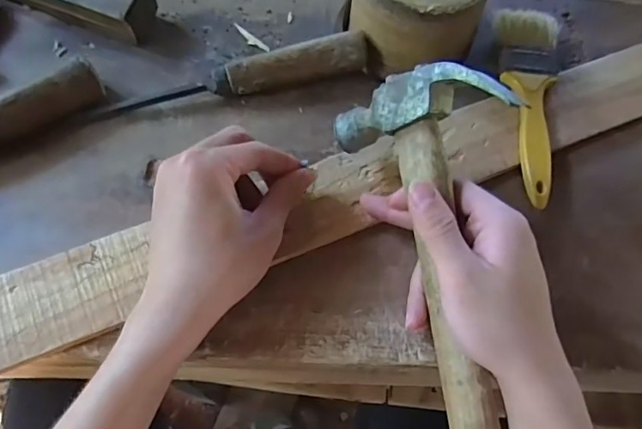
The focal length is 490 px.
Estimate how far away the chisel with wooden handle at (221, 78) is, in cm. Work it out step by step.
Edge pixels: (95, 111), (369, 51)
Physical size across the line of sight ≈ 21.3 cm
Apparent size = √((369 − 95)² + (111 − 51)²) = 280 px
Distance from the camera = focal length × physical size ÷ apparent size = 490 × 21.3 ÷ 280 = 37.3 cm
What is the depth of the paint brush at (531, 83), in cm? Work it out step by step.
Edge pixels: (535, 11), (535, 208)
Physical size across the line of sight ≈ 15.4 cm
Apparent size = 208 − 11 = 197 px
Distance from the camera = focal length × physical size ÷ apparent size = 490 × 15.4 ÷ 197 = 38.3 cm
